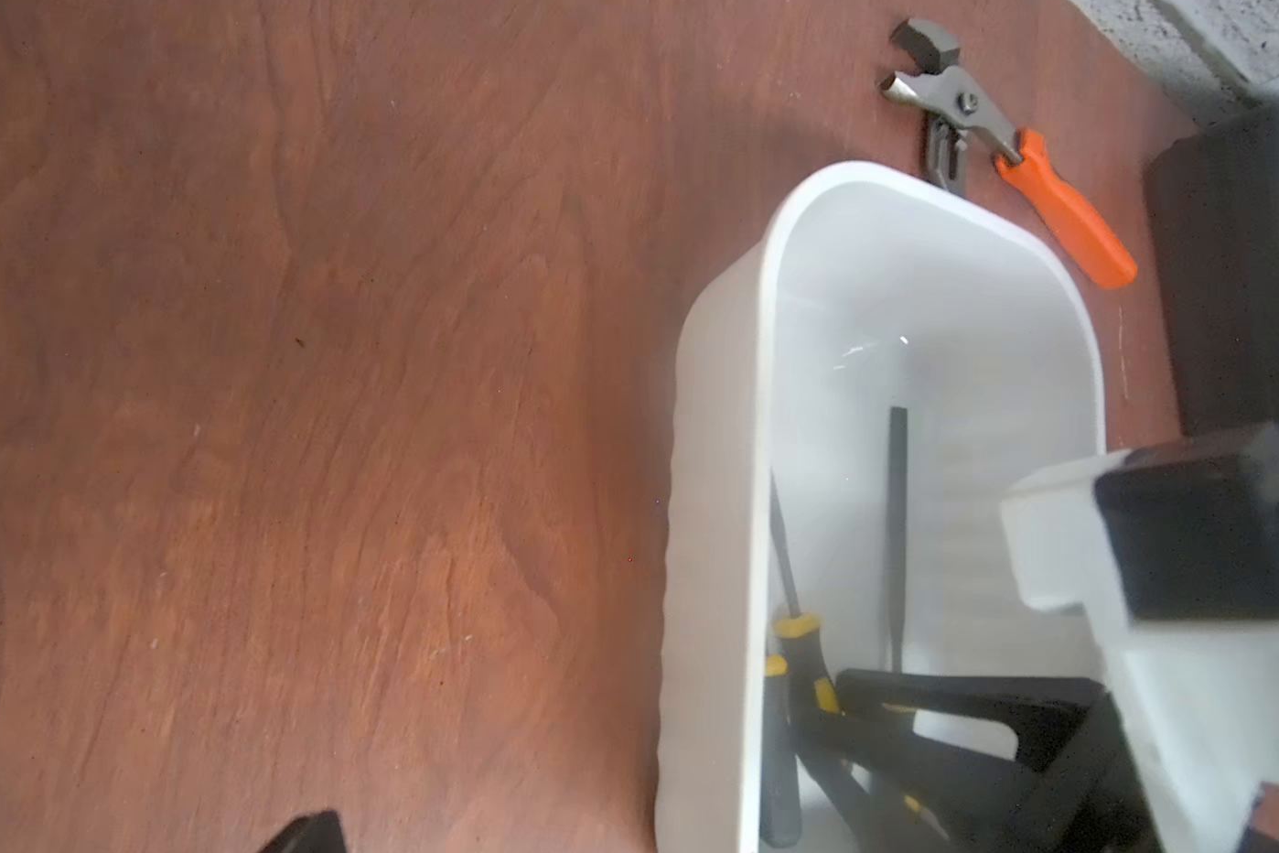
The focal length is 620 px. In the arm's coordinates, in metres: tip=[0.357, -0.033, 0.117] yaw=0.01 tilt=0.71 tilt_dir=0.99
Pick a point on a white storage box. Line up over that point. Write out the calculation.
White storage box: at (892, 299)
Where the gripper would land: (464, 678)
Error right in the image ≈ 0.170 m
Error up in the image ≈ 0.134 m
Image right, in the arm's axes = (cos(yaw), sin(yaw)) = (cos(0.01), sin(0.01)) = (1.000, 0.010)
Image up, in the arm's axes = (-sin(yaw), cos(yaw)) = (-0.010, 1.000)
Move = error right × image right + error up × image up = 0.170 × (1.000, 0.010) + 0.134 × (-0.010, 1.000) = (0.169, 0.136) m
Goal = tip + move = (0.357, -0.033) + (0.169, 0.136) = (0.526, 0.103) m
Distance to move = √(0.169² + 0.136²) = 0.217 m
Lined up before moving (within 0.02 m)? 0.217 ≥ 0.02, so no
